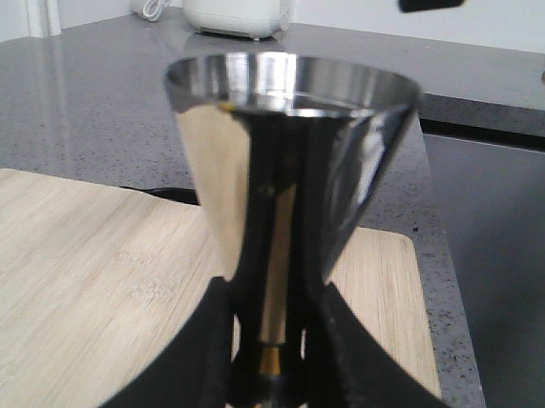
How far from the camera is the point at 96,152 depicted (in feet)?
1.327

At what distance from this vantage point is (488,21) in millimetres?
1122

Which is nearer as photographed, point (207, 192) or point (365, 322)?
point (207, 192)

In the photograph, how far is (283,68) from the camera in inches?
4.06

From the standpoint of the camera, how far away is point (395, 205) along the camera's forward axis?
37.0cm

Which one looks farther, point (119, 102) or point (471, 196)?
point (471, 196)

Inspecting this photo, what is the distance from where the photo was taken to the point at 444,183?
2.412ft

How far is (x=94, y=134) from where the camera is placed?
0.437 meters

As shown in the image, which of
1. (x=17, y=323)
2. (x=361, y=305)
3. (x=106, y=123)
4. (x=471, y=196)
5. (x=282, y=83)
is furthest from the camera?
(x=471, y=196)

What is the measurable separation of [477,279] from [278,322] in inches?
31.41

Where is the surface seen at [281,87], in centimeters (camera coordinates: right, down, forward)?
(0.2, -2.6, 10.3)

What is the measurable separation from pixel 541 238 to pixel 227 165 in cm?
79.7

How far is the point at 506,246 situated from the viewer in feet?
2.503

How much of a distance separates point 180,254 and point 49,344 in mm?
79

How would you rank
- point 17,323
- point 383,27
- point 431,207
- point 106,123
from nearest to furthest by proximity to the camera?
point 17,323 < point 431,207 < point 106,123 < point 383,27

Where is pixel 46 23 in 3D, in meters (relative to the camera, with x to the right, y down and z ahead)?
(-0.383, -0.307, 0.790)

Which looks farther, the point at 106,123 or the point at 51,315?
the point at 106,123

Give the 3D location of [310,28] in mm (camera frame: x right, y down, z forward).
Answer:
(95, -439, 1153)

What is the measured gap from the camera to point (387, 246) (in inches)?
11.05

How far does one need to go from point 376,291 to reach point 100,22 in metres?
0.914

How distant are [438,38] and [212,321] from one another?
4.035 feet

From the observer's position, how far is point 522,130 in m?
0.689
